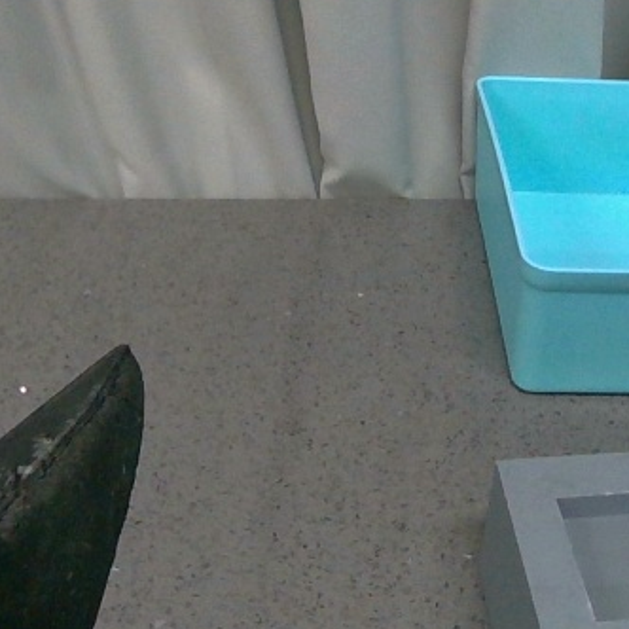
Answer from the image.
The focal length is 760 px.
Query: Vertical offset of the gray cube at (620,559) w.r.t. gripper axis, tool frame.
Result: 0.192 metres down.
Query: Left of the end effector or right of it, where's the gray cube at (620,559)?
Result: Right.
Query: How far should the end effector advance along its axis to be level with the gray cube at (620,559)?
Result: 0.109 metres.
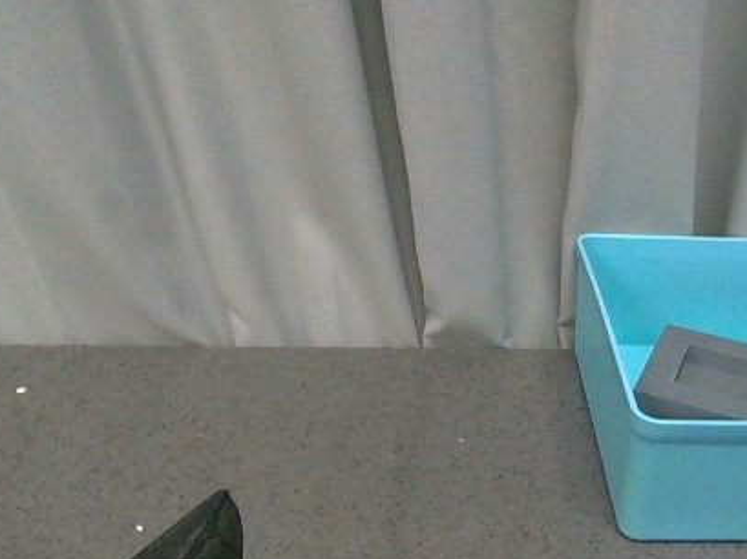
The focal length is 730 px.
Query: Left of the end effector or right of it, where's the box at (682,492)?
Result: Right.
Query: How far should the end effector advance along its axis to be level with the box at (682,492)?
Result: 0.249 metres.
